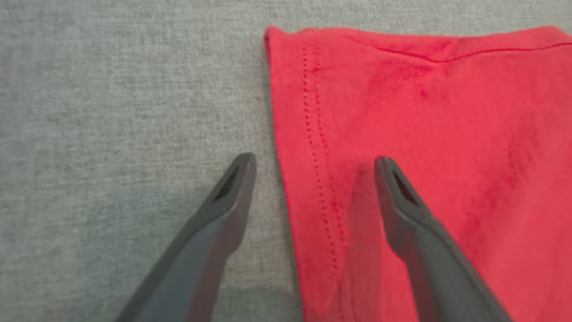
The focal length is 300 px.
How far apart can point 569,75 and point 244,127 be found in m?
0.161

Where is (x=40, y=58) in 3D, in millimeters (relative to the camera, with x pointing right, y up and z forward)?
(-75, 31, 92)

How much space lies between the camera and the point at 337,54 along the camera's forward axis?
0.368ft

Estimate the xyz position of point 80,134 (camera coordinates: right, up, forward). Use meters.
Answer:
(-0.061, 0.008, 0.091)

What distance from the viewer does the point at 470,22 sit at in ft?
0.463

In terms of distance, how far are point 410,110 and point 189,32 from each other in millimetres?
89

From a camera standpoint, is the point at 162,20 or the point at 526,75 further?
the point at 526,75

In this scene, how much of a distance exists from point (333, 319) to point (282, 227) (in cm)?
3.5

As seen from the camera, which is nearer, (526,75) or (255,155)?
(255,155)

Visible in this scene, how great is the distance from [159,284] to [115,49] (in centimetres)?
7.6

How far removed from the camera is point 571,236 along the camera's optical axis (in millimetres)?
128

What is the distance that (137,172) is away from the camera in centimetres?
9.3

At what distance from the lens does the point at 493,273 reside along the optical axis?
0.114m

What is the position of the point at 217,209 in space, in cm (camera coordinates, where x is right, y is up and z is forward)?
(-1.8, -1.3, 8.0)

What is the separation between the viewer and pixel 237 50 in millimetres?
107

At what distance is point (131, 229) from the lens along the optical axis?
9.0cm

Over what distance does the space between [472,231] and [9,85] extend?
166mm

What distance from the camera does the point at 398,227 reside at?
3.17 inches

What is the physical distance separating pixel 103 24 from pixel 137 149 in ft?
0.143

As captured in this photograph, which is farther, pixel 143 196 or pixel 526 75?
pixel 526 75

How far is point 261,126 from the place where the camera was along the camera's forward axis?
4.16 inches
